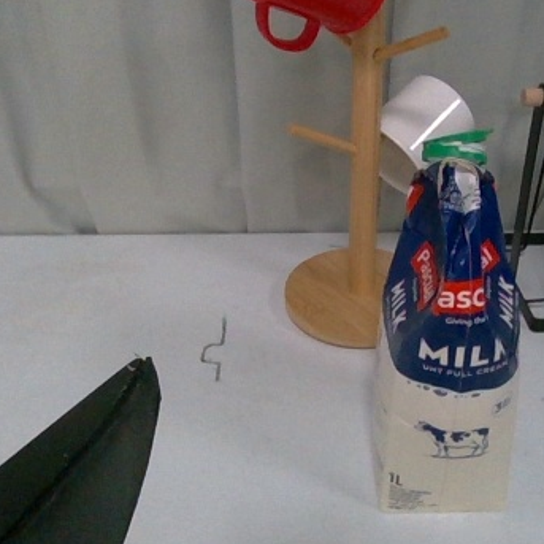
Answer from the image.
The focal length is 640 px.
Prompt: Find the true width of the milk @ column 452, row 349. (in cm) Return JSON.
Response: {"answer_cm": 6.7}

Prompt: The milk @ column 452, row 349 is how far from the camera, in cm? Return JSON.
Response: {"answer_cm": 28.0}

